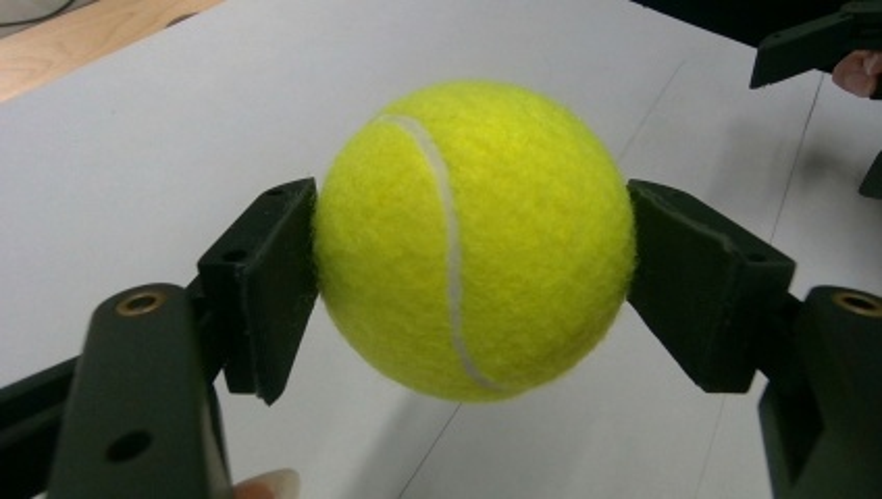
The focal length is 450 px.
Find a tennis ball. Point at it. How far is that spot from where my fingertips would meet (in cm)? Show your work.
Where the fingertips would meet: pixel (460, 230), depth ≈ 10.8 cm
Tennis ball: pixel (475, 219), depth ≈ 7.7 cm
Ahead = object depth − fingertip depth = 7.7 − 10.8 = -3.1 cm
Right of the fingertips ≈ 0.1 cm
Down from the fingertips ≈ -0.1 cm
Distance = √(ahead² + right² + down²) = √((-3.1)² + 0.1² + (-0.1)²) = 3.1 cm
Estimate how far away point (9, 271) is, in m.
0.19
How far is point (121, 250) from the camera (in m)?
0.20
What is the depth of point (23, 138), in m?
0.24
